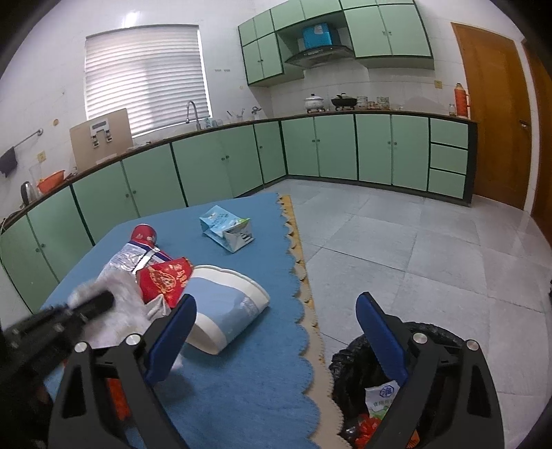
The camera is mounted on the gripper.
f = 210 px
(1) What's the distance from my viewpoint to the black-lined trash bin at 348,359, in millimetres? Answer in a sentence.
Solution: From where the picture was taken, the black-lined trash bin at 348,359 is about 323 millimetres away.
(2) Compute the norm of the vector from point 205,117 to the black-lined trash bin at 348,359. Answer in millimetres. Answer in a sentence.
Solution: The distance from point 205,117 to the black-lined trash bin at 348,359 is 2593 millimetres.
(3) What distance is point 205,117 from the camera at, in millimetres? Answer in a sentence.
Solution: Point 205,117 has a depth from the camera of 2115 millimetres.
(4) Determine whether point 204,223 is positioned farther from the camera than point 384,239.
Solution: no
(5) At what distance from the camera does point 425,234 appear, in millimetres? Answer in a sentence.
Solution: From the lens, point 425,234 is about 1129 millimetres away.
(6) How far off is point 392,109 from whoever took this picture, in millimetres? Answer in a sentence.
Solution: The depth at point 392,109 is 1605 millimetres.
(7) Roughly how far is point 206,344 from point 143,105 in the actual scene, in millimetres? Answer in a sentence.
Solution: Between point 206,344 and point 143,105, the distance is 2349 millimetres.
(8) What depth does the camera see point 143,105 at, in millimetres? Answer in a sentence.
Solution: Along the camera's viewing axis, point 143,105 is 1528 millimetres out.
